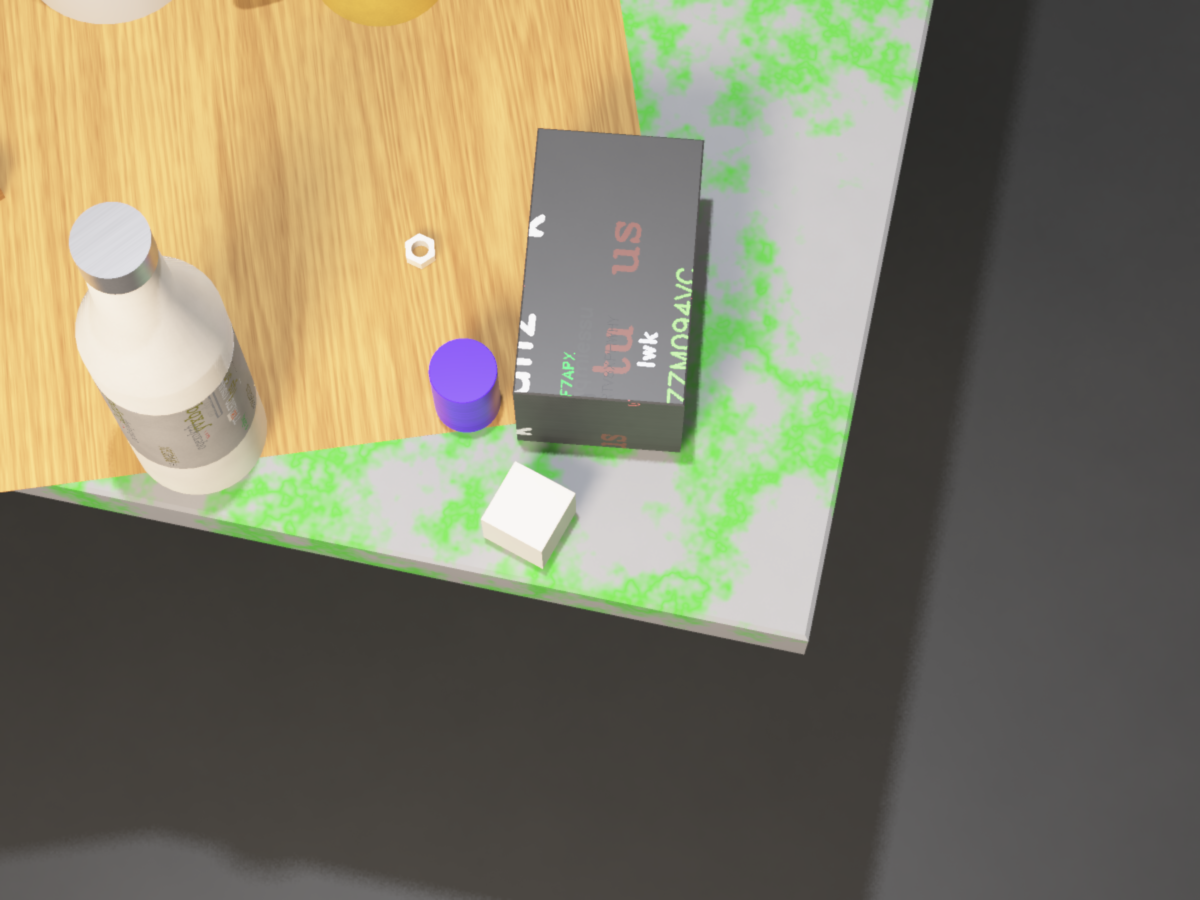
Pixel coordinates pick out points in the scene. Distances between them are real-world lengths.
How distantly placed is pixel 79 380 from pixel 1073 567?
2.798 feet

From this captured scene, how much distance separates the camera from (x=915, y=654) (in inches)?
72.39

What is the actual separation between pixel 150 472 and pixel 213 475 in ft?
0.107

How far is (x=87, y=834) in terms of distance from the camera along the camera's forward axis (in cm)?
180.4

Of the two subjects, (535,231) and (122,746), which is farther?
(122,746)

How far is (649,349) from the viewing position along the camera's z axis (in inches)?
45.35

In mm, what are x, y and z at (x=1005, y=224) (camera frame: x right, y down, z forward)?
(288, -160, 1930)

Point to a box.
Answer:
(608, 290)

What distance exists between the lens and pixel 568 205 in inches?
46.11

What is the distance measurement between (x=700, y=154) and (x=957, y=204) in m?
0.787

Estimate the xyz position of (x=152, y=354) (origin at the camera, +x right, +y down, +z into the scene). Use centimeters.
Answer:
(-17.3, -3.7, 105.2)

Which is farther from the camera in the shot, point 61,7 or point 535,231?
point 61,7

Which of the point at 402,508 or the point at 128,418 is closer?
the point at 128,418

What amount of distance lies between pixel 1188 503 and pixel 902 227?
10.96 inches

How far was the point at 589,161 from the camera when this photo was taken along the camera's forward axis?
1177 mm

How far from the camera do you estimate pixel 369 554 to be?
3.956 ft

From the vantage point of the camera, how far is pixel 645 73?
1.264 metres

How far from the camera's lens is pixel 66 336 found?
122.6 cm

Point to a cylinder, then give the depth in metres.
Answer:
(465, 385), 1.174 metres
